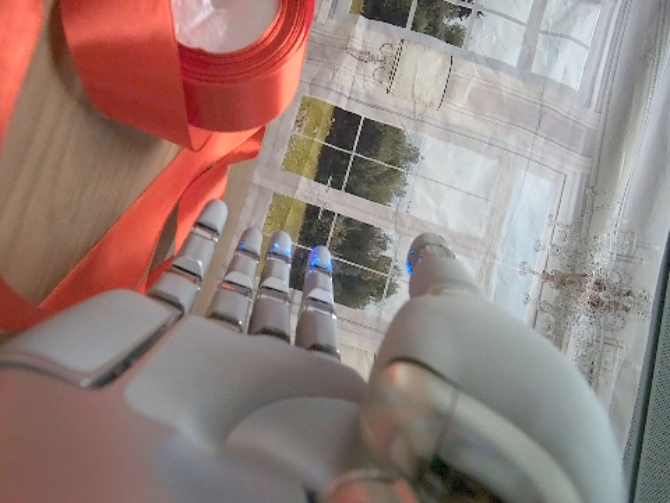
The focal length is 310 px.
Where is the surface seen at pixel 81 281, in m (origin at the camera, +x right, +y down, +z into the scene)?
(-0.145, 0.016, 0.162)

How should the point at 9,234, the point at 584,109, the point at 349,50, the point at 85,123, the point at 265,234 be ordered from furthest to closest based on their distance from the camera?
1. the point at 584,109
2. the point at 349,50
3. the point at 265,234
4. the point at 85,123
5. the point at 9,234

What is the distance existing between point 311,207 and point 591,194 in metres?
0.566

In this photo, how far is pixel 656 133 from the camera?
2.417 ft

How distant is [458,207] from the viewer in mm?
642

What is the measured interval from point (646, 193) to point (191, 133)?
0.900 m

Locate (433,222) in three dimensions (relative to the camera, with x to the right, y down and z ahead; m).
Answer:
(0.186, -0.051, 0.630)

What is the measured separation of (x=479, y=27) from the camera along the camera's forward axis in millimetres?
690

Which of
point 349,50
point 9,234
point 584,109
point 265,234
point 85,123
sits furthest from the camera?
point 584,109

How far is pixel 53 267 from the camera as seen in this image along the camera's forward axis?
141 mm

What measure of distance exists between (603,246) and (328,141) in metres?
0.576

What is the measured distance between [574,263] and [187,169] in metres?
0.727

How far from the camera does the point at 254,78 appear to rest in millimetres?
143

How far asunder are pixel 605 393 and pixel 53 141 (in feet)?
2.875

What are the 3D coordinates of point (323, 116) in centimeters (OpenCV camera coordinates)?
(-2.7, -24.4, 61.8)

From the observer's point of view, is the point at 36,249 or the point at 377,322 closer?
the point at 36,249

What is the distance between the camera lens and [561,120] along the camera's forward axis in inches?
27.63

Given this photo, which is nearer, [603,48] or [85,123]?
[85,123]

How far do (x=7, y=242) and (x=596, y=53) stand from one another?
98.9 cm

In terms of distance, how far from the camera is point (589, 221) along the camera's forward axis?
0.680 metres

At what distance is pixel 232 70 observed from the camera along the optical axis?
0.141m

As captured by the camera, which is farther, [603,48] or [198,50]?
[603,48]

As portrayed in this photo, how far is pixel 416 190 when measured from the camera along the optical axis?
631 millimetres
